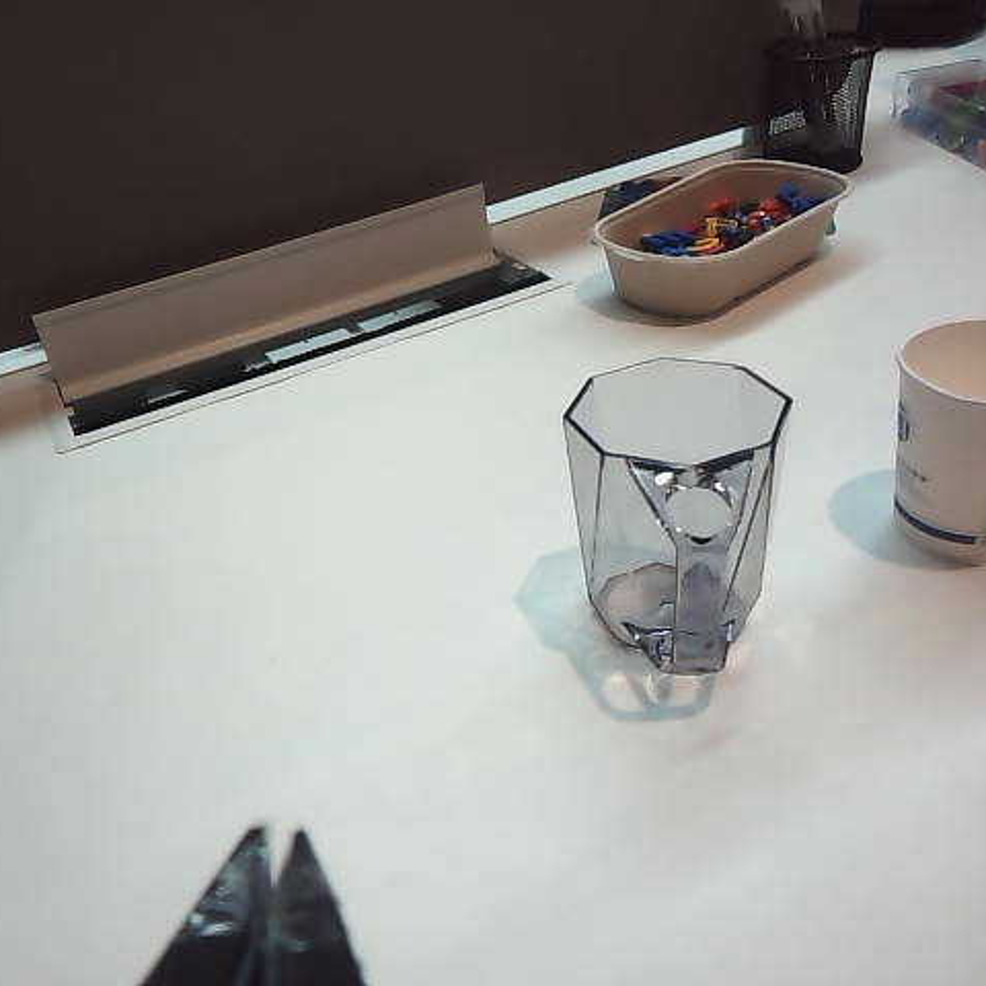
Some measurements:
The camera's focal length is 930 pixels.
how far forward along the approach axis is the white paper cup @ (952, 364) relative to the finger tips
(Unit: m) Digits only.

0.321

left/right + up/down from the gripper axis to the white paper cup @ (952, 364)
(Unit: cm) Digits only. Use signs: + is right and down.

(26.1, 6.8)

